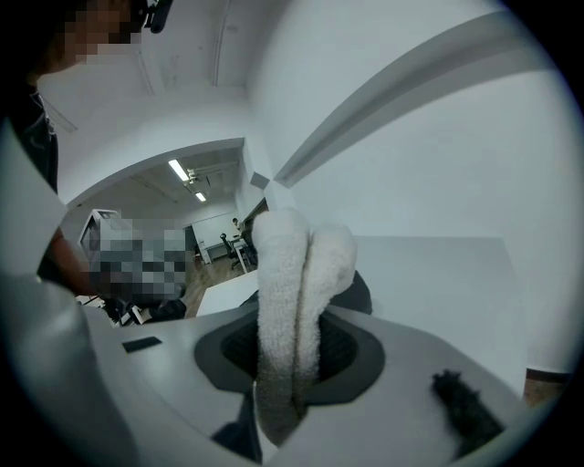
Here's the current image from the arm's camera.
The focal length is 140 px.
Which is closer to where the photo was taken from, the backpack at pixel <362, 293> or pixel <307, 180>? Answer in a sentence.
Out of the backpack at pixel <362, 293> and pixel <307, 180>, closest to the camera is the backpack at pixel <362, 293>.
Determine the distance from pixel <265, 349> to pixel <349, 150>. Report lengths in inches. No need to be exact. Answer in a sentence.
Pixel <349, 150> lies at a distance from pixel <265, 349> of about 38 inches.
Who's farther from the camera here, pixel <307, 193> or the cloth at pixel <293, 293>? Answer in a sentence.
Of pixel <307, 193> and the cloth at pixel <293, 293>, the camera is farther from pixel <307, 193>.
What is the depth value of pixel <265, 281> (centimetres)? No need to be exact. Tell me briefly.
The distance from the camera to pixel <265, 281> is 8 centimetres.
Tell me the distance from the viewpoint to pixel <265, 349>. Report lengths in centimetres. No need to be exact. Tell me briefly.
The camera is separated from pixel <265, 349> by 7 centimetres.
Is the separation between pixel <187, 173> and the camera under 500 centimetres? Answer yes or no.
yes
